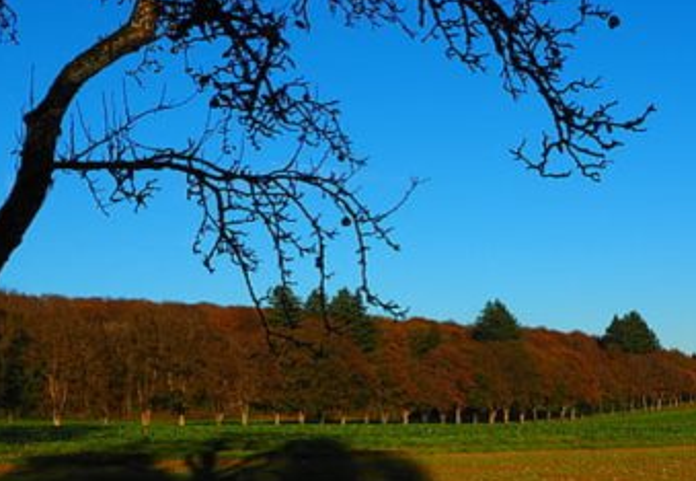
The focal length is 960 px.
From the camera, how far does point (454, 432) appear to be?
219 ft

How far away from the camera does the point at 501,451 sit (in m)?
48.8

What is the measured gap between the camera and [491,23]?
24.5ft

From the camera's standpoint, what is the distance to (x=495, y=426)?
77013 millimetres

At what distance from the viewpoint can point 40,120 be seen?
7.03 metres

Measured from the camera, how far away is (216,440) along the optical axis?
50.1m

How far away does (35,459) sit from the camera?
37.1m

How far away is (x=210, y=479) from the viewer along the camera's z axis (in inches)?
1148

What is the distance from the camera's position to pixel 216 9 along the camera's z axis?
7.60 m
